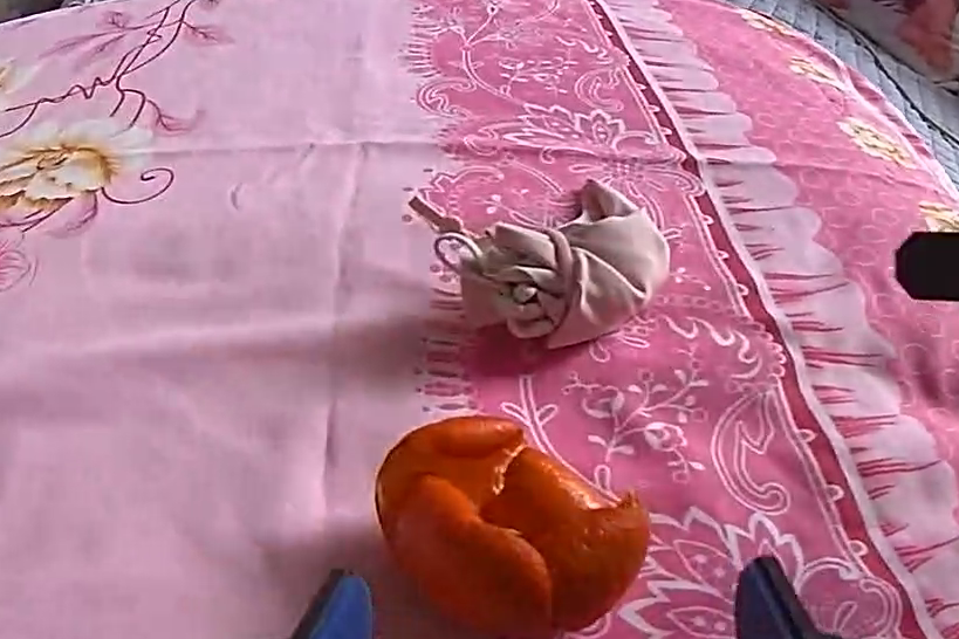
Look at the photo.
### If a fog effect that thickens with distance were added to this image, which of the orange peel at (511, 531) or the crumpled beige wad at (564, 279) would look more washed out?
the crumpled beige wad

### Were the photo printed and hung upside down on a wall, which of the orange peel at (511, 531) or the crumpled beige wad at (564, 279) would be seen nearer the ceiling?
the orange peel

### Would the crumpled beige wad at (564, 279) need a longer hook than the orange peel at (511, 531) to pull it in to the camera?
yes

